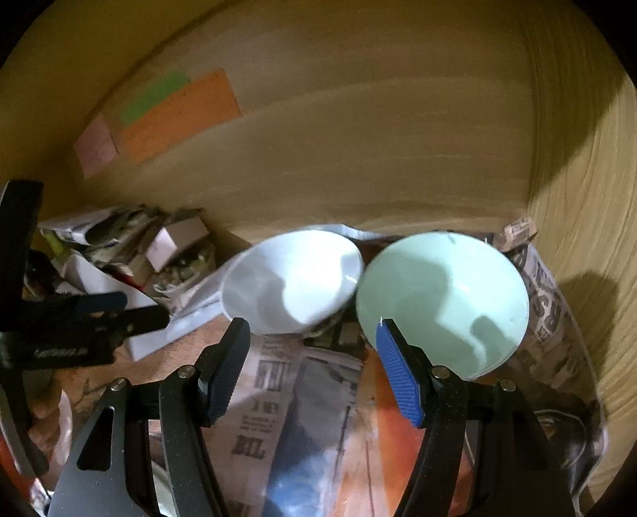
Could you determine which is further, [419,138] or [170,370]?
[170,370]

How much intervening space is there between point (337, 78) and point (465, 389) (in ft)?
0.80

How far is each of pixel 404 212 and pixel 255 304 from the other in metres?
0.19

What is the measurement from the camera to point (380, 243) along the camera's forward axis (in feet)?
0.93

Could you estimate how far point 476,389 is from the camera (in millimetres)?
65

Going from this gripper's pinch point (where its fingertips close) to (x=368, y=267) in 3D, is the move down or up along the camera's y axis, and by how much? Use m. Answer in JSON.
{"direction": "up", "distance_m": 0.032}

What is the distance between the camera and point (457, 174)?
209 millimetres

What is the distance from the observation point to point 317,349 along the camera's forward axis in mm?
212

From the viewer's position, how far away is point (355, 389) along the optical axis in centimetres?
17.5

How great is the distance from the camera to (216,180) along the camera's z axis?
11.03 inches

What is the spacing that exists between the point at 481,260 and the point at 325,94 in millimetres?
211

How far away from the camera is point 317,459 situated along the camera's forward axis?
0.14 metres

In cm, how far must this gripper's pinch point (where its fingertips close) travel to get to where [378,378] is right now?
9.1

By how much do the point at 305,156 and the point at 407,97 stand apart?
0.12 m

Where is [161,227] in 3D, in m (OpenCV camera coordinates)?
(-0.192, -0.047, 0.276)

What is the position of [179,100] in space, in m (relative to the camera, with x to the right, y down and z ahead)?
(-0.152, -0.191, 0.210)

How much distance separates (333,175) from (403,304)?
14.9 cm

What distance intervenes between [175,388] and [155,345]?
0.26 m

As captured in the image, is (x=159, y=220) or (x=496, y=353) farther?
(x=159, y=220)

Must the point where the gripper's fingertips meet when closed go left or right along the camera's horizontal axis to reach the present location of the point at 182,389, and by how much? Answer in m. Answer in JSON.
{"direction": "left", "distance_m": 0.041}

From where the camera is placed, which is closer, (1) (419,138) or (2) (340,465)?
(2) (340,465)

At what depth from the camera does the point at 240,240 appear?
0.34 m

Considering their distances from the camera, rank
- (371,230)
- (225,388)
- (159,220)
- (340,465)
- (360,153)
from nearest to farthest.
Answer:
(225,388), (340,465), (360,153), (371,230), (159,220)

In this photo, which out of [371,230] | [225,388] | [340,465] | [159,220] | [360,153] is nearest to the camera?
[225,388]

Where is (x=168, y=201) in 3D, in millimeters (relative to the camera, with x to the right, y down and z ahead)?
(-210, -92, 316)

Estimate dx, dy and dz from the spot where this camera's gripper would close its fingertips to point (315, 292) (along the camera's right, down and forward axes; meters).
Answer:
(0.006, -0.005, 0.134)

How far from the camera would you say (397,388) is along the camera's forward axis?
0.08m
